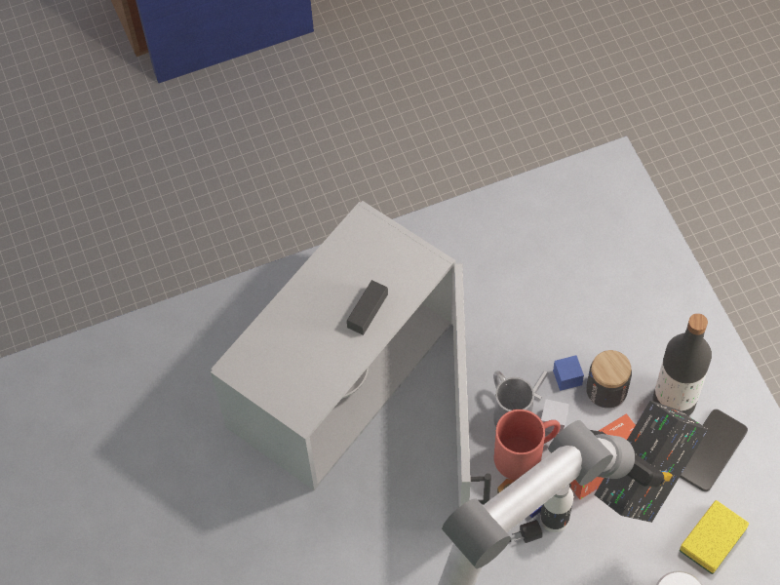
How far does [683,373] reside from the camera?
2736 millimetres

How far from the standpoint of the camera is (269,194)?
3.88 metres

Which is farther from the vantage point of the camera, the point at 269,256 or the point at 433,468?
the point at 269,256

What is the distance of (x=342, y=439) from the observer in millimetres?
2885

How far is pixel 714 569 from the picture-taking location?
2.74m

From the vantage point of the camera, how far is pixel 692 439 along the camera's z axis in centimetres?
250.1

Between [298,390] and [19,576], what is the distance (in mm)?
577

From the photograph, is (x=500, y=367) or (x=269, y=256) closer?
(x=500, y=367)

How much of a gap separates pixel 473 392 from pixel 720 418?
0.43 m

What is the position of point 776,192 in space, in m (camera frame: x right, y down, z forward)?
(0.890, -0.230, 3.843)

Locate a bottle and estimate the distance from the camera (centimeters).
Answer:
[557,511], 271.9 centimeters

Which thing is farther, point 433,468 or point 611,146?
point 611,146

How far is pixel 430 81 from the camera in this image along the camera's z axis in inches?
158.05

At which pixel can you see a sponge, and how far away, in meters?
(714, 536), 2.768 meters

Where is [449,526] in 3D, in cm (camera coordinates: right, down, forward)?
(7.7, 30.0, 214.2)

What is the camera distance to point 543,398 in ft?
9.59

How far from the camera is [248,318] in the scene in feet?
9.88

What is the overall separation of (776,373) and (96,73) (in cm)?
175.8

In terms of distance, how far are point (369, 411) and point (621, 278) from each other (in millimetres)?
528
